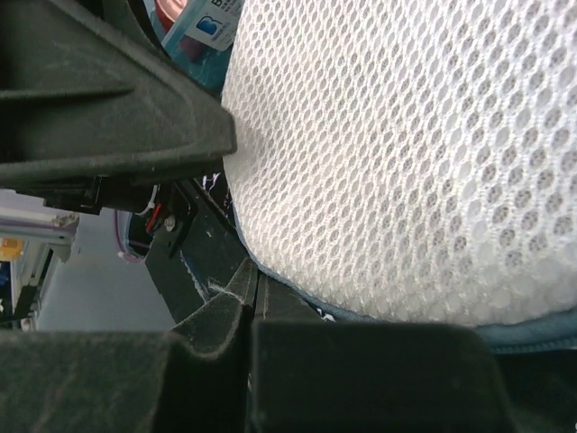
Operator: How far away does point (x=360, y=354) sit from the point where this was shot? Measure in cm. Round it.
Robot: 3 cm.
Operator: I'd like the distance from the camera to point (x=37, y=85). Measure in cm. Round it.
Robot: 12 cm, roughly.
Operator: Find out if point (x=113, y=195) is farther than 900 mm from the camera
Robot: no
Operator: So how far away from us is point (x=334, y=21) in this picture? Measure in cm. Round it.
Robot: Estimated at 11 cm.
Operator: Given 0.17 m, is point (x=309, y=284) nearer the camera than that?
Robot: yes
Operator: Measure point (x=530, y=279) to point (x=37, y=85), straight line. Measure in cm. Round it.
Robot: 14 cm or so.
